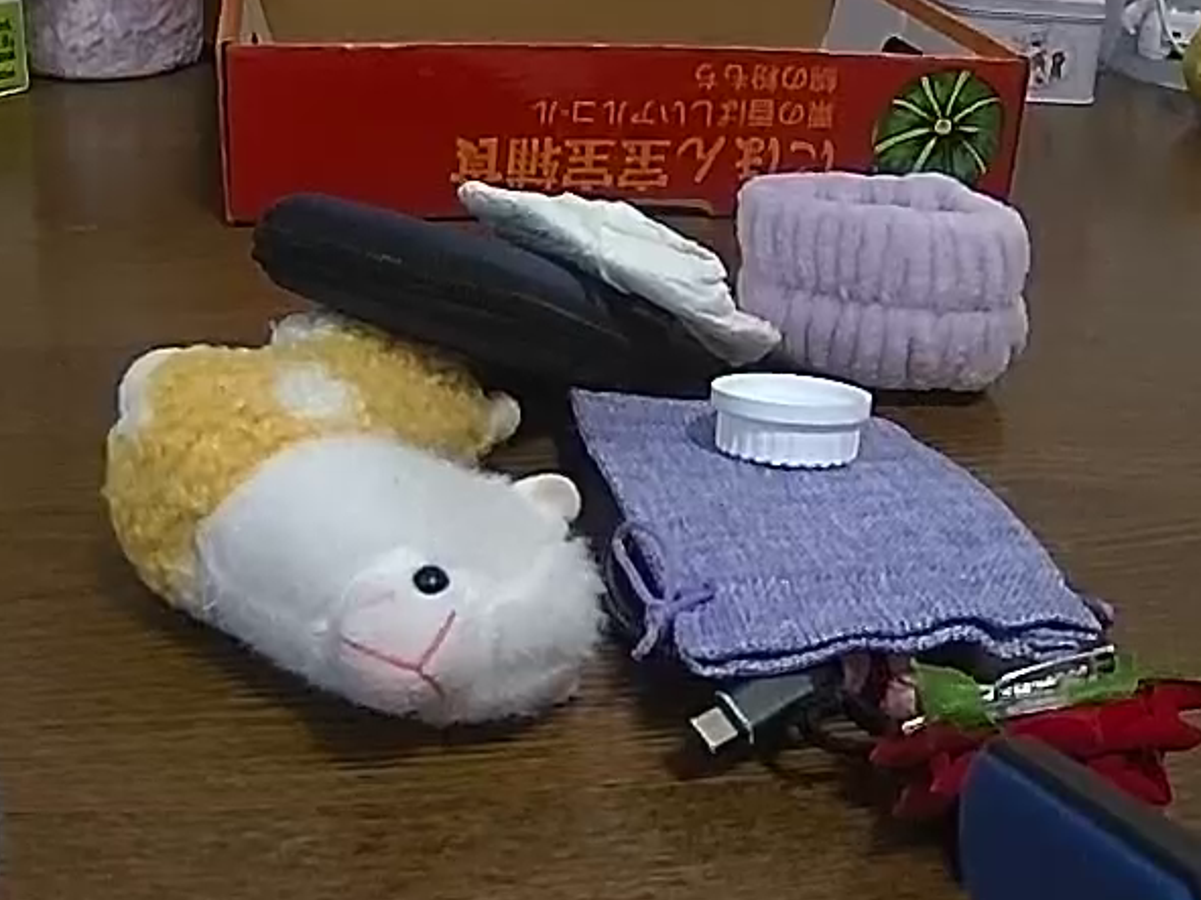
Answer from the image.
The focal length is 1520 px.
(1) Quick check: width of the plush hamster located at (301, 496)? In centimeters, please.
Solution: Looks like 11.1cm.
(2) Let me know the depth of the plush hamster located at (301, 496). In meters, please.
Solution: About 0.298m from the camera.
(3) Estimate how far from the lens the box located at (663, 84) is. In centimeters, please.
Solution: 57.1cm, roughly.
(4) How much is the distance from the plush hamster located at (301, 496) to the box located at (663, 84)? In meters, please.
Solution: Best guess: 0.322m.
